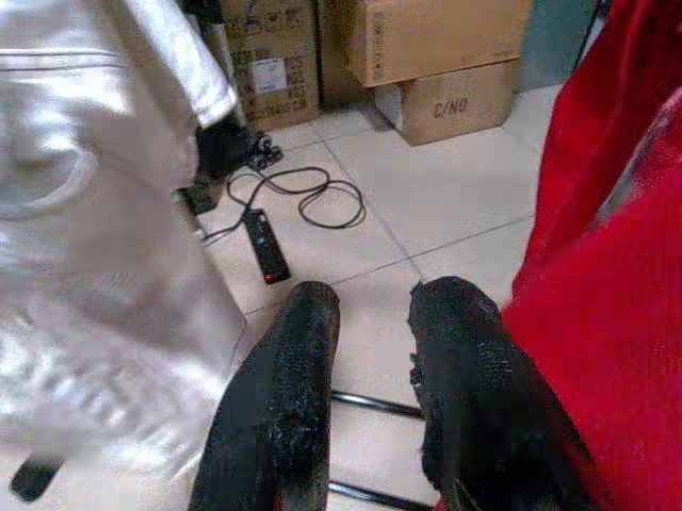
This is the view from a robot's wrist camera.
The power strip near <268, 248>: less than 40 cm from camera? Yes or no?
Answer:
No.
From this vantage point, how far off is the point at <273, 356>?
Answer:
Roughly 6.9 cm.
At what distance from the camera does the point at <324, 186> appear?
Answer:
115.9 cm from the camera.
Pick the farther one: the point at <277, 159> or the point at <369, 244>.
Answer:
the point at <277, 159>
